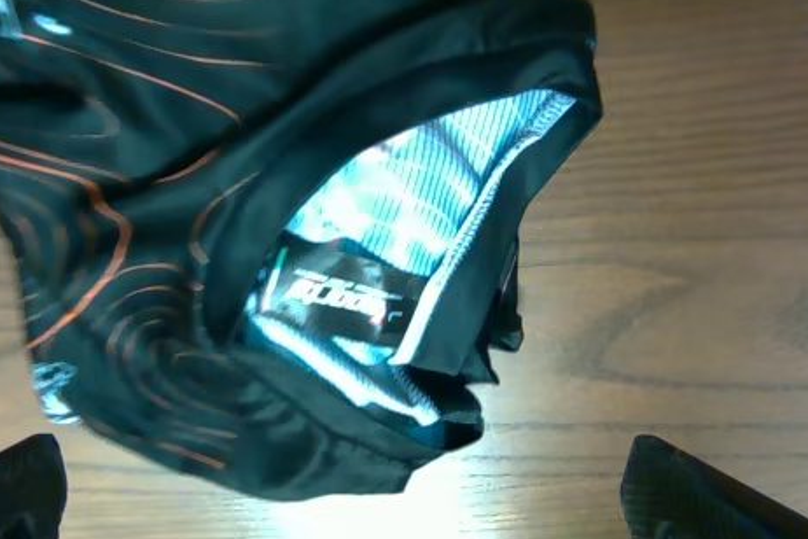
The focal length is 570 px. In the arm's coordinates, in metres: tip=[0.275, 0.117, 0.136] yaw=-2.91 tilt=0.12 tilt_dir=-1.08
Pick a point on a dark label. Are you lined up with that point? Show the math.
Dark label: at (333, 291)
Where the gripper would land: (352, 286)
Offset right in the image ≈ -0.007 m
Offset up in the image ≈ -0.002 m
Image right, in the arm's axes = (cos(yaw), sin(yaw)) = (cos(-2.91), sin(-2.91)) = (-0.973, -0.230)
Image up, in the arm's axes = (-sin(yaw), cos(yaw)) = (0.230, -0.973)
Move = offset right · image right + offset up · image up = -0.007 · (-0.973, -0.230) + (-0.002) · (0.230, -0.973) = (0.006, 0.004) m
New position = tip + move = (0.275, 0.117) + (0.006, 0.004) = (0.281, 0.121) m
Length of the move = √(0.006² + 0.004²) = 0.007 m
Lined up (within 0.02 m)? 0.007 < 0.02, so yes
